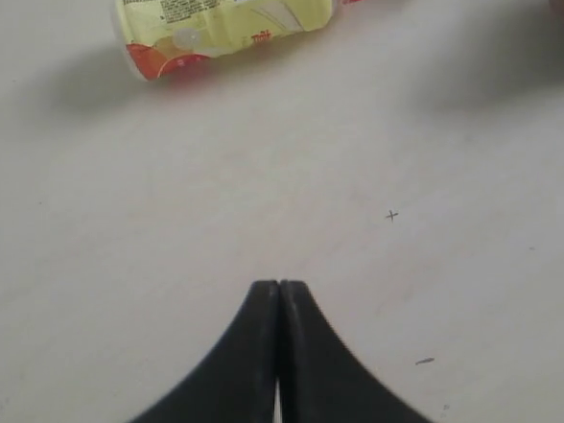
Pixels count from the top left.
### What's the camera's distance to the point at <295, 114>? A rough figure will do.
15 inches

### what depth is the yellow bottle seen at <227, 19> at
A rough figure will do.
14 inches

### What's the distance to the point at <358, 157> from the camera position? A rough figure will do.
15 inches

### distance from camera to the point at <270, 175>? A rough figure will do.
15 inches

### Calculate the distance from the yellow bottle seen at <227, 19> to the point at <91, 281>. A rough figure will do.
9 inches

### What depth would a depth sensor at the camera report for the point at <220, 261>? A rough figure will do.
14 inches

